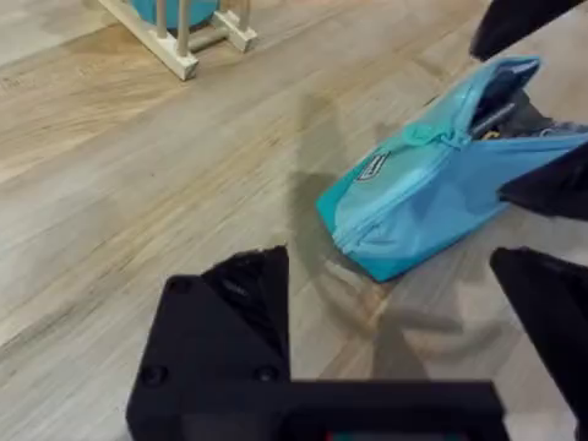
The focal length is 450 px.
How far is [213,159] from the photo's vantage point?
336mm

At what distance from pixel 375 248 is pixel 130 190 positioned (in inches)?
6.70

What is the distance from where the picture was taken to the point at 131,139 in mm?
326

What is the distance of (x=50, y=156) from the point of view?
0.993 ft

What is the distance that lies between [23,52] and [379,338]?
33.8cm

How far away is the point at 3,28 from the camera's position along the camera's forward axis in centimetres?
34.6

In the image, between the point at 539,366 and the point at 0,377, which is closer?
the point at 0,377

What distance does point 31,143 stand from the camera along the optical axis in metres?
0.304

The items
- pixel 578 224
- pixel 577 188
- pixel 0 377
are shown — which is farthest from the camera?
pixel 578 224

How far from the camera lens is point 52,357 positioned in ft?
0.798

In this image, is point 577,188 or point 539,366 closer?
point 577,188

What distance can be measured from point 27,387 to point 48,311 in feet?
0.136

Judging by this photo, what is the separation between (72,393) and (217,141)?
19.8 centimetres

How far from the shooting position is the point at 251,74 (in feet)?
1.285

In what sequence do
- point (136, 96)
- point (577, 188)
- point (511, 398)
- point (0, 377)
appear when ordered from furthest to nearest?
point (136, 96) > point (511, 398) > point (0, 377) > point (577, 188)

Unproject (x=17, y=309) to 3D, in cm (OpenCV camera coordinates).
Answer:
(-15.6, 5.0, 25.1)

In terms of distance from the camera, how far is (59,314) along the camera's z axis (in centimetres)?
25.5

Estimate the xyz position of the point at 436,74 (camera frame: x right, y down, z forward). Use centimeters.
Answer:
(14.6, -15.0, 46.0)

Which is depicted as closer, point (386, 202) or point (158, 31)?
point (386, 202)

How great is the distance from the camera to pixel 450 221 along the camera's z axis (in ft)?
1.038

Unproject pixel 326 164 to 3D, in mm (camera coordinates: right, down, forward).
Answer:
(26, -45, 362)

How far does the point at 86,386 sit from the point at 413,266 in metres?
0.228

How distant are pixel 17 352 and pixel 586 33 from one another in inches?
27.91
